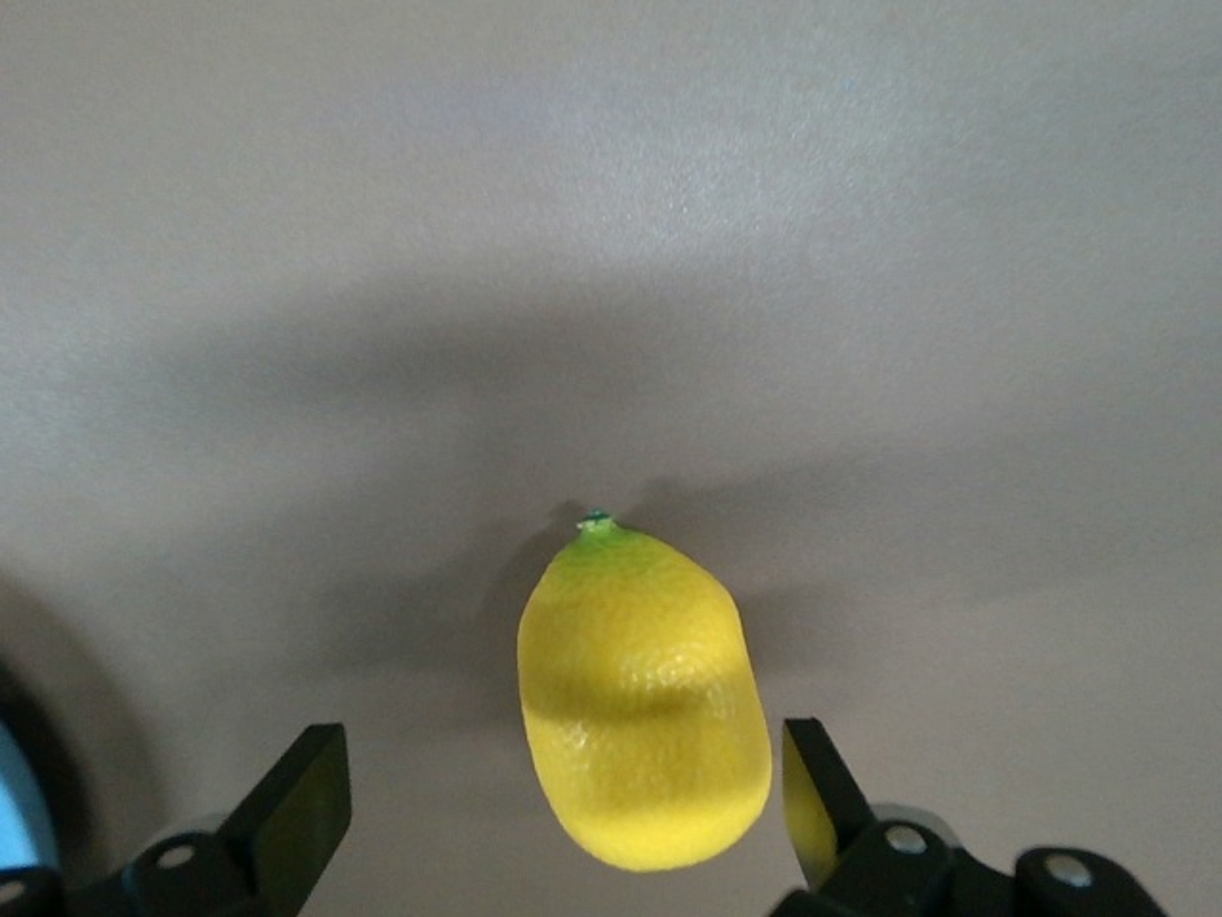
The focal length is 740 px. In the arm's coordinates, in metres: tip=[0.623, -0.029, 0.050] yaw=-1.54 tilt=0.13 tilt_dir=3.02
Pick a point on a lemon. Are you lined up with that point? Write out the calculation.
Lemon: at (646, 730)
Spot straight below the gripper: (566, 729)
Offset right in the image ≈ 0.018 m
Offset up in the image ≈ 0.002 m
Image right, in the arm's axes = (cos(yaw), sin(yaw)) = (cos(-1.54), sin(-1.54)) = (0.031, -1.000)
Image up, in the arm's axes = (-sin(yaw), cos(yaw)) = (1.000, 0.031)
Move = offset right · image right + offset up · image up = 0.018 · (0.031, -1.000) + 0.002 · (1.000, 0.031) = (0.003, -0.018) m
Target = tip + move = (0.623, -0.029) + (0.003, -0.018) = (0.626, -0.047) m
Distance to move = √(0.003² + (-0.018)²) = 0.018 m
Lined up (within 0.02 m)? 0.018 < 0.02, so yes
